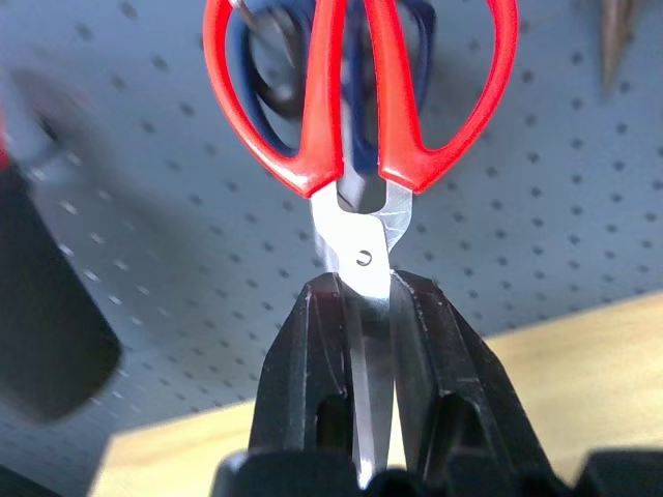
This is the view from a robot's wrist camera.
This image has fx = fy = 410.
Is the point at x=493, y=149 nearer to the camera than the point at x=80, y=51, or the other way round? The point at x=80, y=51
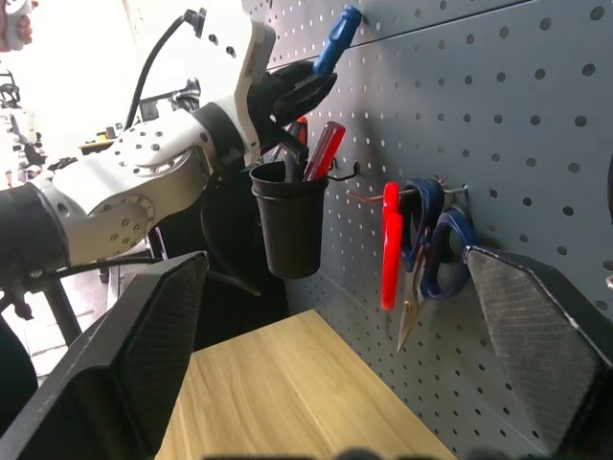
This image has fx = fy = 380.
Is the black cup near x=288, y=230 nearer to the camera than the point at x=102, y=203, or the other way round? The point at x=102, y=203
